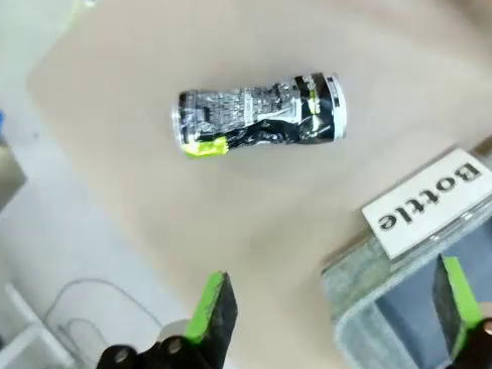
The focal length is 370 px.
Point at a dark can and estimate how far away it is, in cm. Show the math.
Location: (260, 113)
Opposite edges: (172, 126), (344, 105)
Span in the image = sqrt((344 - 172)**2 + (126 - 105)**2) = 173 px
True span ~ 13.1 cm
Depth = focal length * true span / span in the image = 370 * 13.1 / 173 = 28.0 cm
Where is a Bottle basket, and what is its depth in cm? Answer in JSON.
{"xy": [361, 278], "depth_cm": 27.5}
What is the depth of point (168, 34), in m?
0.311
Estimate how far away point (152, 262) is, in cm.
35.3
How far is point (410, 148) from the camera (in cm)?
31.9
